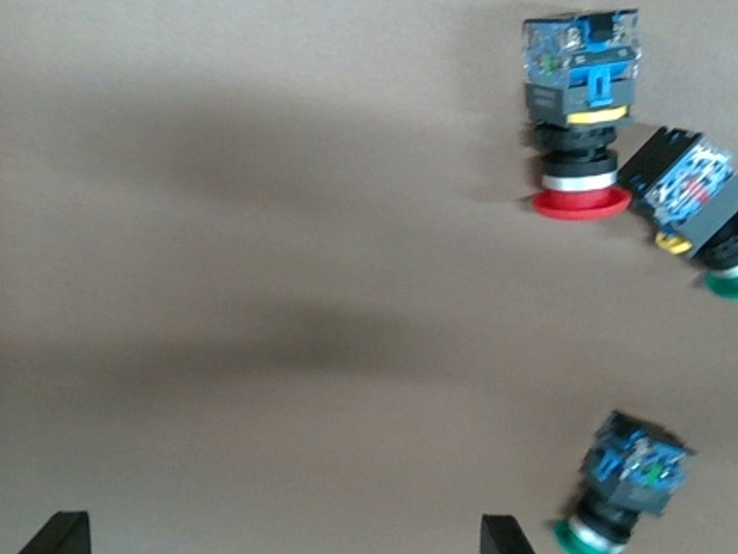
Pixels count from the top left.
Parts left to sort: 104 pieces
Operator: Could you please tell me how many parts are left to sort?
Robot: There are 104 pieces left to sort.
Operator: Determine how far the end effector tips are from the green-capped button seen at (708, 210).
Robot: approx 8.8 in
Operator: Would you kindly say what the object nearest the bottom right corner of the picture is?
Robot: It looks like a push-button switch with a green cap and a partly clear, blue body.
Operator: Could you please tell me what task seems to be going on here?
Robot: The gripper seems to be getting ready to pick up push-button switches from a flat surface.
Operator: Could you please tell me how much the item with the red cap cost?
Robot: I can't tell its price from a photo.
